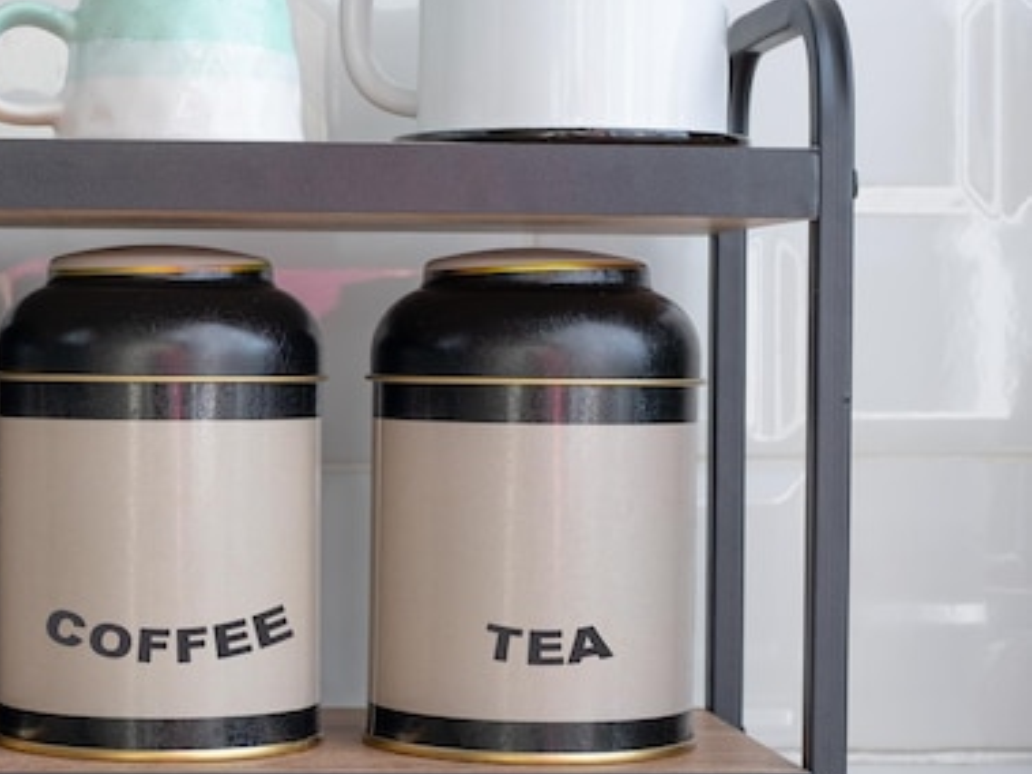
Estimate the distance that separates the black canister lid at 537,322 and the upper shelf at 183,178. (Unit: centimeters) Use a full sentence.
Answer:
A straight line from the black canister lid at 537,322 to the upper shelf at 183,178 would be 13.6 centimeters long.
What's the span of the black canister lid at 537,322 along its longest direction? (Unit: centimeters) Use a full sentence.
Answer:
The physical length of the black canister lid at 537,322 comes to roughly 10.8 centimeters.
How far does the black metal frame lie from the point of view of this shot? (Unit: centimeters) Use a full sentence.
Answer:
From the lens, the black metal frame is about 114.8 centimeters away.
